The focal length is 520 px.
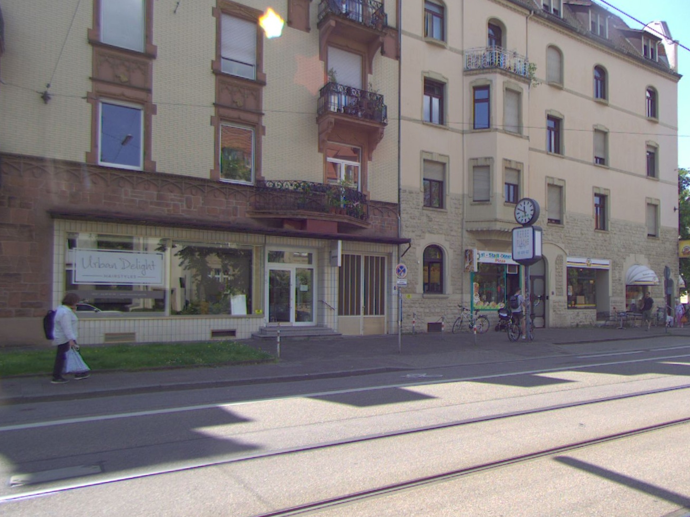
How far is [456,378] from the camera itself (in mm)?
9893

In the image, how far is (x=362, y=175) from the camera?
66.7 feet

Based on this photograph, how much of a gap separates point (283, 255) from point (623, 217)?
19.5 m

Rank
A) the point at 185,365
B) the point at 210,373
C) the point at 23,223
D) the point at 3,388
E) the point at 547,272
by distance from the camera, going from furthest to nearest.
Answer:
the point at 547,272 → the point at 23,223 → the point at 185,365 → the point at 210,373 → the point at 3,388

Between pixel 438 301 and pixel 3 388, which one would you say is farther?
pixel 438 301

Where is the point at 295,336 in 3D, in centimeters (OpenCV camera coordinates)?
(-164, 253, 1777)

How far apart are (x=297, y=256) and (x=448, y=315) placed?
22.3ft

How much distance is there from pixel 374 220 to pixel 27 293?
11.3m

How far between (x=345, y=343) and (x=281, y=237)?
4.62 meters

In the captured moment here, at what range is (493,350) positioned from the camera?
50.8 ft

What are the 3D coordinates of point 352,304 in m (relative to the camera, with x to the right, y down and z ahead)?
(0.31, 1.72, 20.08)

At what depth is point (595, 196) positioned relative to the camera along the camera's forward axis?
91.6ft

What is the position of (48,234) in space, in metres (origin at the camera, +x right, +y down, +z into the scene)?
(-8.17, -0.59, 15.58)

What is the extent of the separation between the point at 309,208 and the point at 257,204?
68.9 inches

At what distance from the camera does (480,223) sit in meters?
22.1

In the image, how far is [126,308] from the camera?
18.1 meters

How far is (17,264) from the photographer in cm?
1527

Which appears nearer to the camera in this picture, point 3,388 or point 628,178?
point 3,388

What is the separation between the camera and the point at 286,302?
62.9 feet

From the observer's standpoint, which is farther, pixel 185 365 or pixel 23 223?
pixel 23 223

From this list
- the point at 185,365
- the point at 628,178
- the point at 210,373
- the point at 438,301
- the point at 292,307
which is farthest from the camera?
the point at 628,178

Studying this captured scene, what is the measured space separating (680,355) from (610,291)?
14.6 metres

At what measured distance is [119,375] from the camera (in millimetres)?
10321
